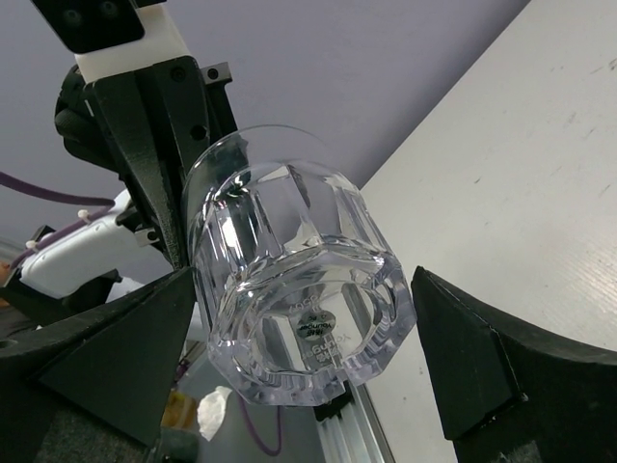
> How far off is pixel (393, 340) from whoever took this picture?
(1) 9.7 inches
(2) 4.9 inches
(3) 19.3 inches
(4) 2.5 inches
2
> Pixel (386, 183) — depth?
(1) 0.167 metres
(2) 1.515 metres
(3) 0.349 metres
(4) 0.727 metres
4
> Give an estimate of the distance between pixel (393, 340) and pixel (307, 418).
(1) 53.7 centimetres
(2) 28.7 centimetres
1
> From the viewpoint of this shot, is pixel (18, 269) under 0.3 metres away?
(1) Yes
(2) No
2
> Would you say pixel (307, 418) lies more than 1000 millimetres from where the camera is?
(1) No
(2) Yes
1
